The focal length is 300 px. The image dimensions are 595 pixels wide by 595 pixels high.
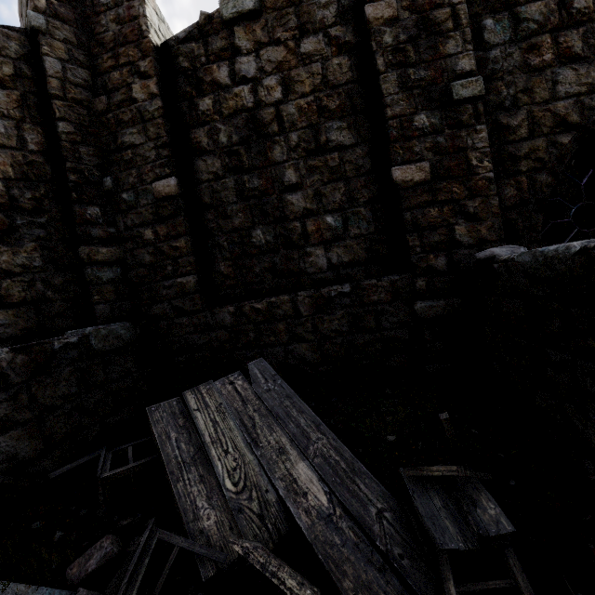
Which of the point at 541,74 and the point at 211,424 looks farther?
the point at 541,74

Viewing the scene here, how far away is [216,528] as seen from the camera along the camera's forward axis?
2.31 metres

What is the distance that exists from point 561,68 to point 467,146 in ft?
5.85

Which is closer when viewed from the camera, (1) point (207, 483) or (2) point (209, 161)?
(1) point (207, 483)

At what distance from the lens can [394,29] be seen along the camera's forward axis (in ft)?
13.9

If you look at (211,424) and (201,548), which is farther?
(211,424)

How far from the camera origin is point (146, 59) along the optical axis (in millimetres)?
4938

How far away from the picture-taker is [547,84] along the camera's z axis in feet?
14.0

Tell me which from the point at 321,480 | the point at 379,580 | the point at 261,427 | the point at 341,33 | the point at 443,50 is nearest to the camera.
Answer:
the point at 379,580

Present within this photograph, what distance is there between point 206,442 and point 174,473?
37cm

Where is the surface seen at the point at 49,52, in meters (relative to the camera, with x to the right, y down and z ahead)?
(-3.94, -3.89, 4.73)

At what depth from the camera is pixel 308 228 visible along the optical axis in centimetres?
497

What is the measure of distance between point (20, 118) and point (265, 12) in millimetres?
4225

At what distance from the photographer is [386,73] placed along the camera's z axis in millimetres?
4289

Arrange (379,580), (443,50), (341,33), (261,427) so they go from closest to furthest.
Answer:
(379,580)
(261,427)
(443,50)
(341,33)

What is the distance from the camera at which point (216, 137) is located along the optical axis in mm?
5102

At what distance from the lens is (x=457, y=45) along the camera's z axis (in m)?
4.13

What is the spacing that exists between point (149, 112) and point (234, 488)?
18.6 ft

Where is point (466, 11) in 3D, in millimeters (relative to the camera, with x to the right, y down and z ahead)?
(2320, -3930, 4090)

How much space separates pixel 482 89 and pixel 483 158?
35.6 inches

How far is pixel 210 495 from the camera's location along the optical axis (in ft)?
8.32

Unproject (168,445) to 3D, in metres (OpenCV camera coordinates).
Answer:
(-1.27, 1.46, 2.94)

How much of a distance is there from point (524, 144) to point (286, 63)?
3.86 meters
